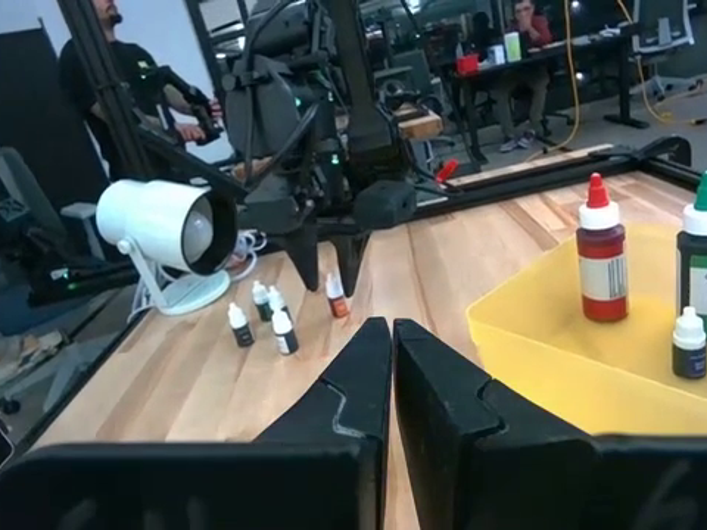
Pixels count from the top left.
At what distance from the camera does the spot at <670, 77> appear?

It's 4838 millimetres away.

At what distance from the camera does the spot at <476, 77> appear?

It's 3879 millimetres away.

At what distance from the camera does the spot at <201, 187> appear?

It's 588 millimetres away.

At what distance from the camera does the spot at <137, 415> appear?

It's 436 millimetres away.

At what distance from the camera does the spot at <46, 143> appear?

It's 2564 millimetres away.

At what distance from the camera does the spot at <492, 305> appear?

It's 346 millimetres away.

